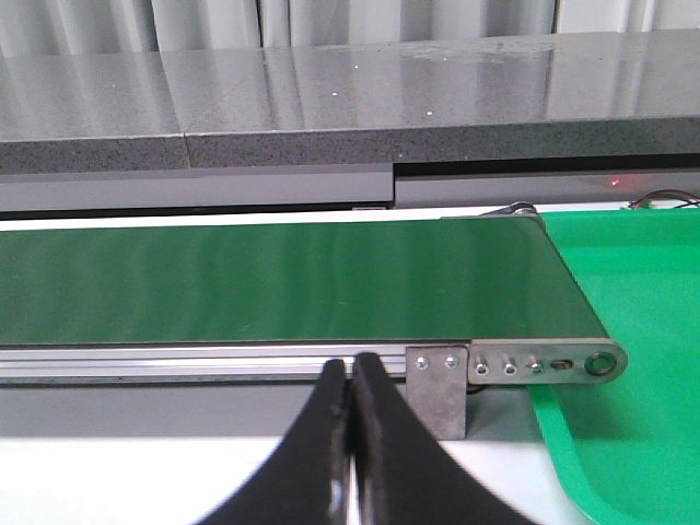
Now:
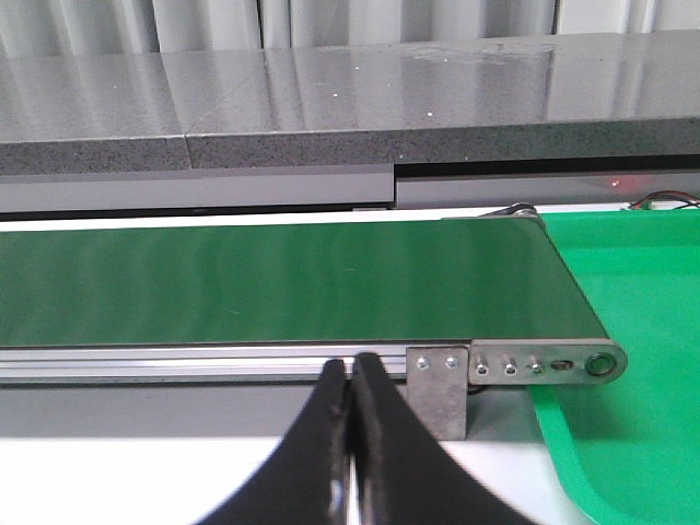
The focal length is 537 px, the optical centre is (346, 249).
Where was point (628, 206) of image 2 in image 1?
[628, 205]
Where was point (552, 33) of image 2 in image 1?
[552, 32]
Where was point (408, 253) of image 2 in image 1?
[407, 252]
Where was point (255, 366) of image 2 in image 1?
[254, 366]
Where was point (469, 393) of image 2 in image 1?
[469, 392]
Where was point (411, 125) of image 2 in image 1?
[411, 124]
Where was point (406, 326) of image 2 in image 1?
[405, 325]
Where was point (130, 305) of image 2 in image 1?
[129, 305]
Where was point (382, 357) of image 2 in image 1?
[381, 356]
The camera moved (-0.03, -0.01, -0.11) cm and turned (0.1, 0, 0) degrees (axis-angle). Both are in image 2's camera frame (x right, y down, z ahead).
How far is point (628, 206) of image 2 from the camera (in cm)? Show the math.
Same point in image 1: (628, 205)
Lens distortion: small
Without the rotation = (628, 205) rotated by (-0.1, 0, 0) degrees = (628, 206)
Disparity in x = 628 - 628 = 0 px, too small to triangulate
Estimated depth ≈ 58.4 cm
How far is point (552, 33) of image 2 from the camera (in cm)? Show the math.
Same point in image 1: (552, 32)
Lens distortion: small
Without the rotation = (552, 32) rotated by (-0.1, 0, 0) degrees = (552, 33)
Disparity in x = 552 - 552 = 0 px, too small to triangulate
Estimated depth ≈ 112.0 cm
